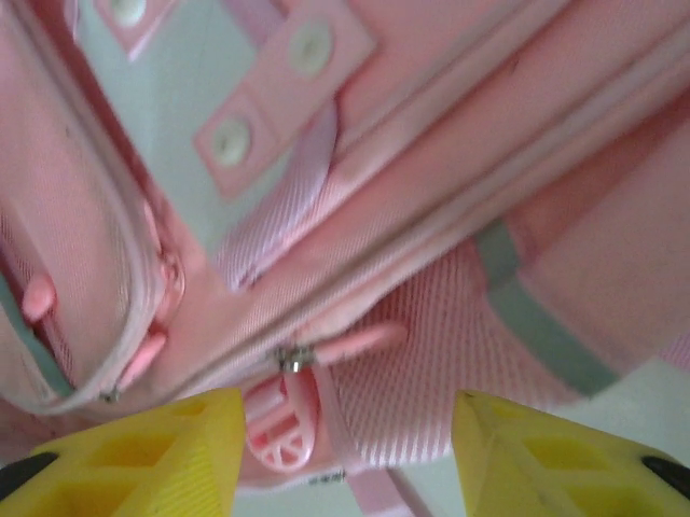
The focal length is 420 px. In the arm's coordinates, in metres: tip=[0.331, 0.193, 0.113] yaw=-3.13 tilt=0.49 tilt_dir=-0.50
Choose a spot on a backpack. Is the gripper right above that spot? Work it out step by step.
Backpack: at (350, 210)
Going straight down, the gripper lands at: (404, 340)
Gap right in the picture ≈ -0.013 m
Gap up in the picture ≈ 0.041 m
Picture right, in the arm's axes = (cos(yaw), sin(yaw)) = (cos(-3.13), sin(-3.13)) = (-1.000, -0.012)
Picture up, in the arm's axes = (-sin(yaw), cos(yaw)) = (0.012, -1.000)
Move = gap right · picture right + gap up · picture up = -0.013 · (-1.000, -0.012) + 0.041 · (0.012, -1.000) = (0.013, -0.041) m
Goal = tip + move = (0.331, 0.193) + (0.013, -0.041) = (0.344, 0.152) m
Length of the move = √(0.013² + (-0.041)²) = 0.043 m
Lined up (within 0.02 m)? 0.043 ≥ 0.02, so no
